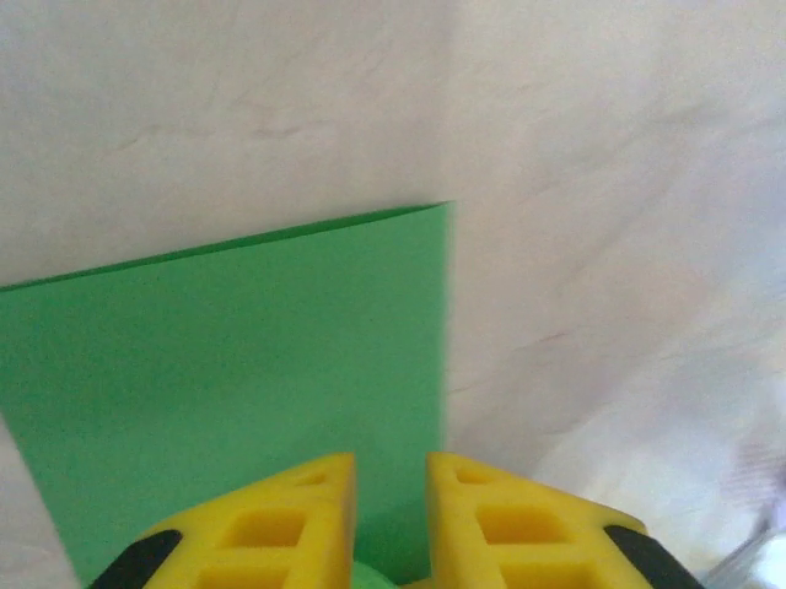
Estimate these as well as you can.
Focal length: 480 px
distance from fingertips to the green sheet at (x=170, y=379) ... 2 inches
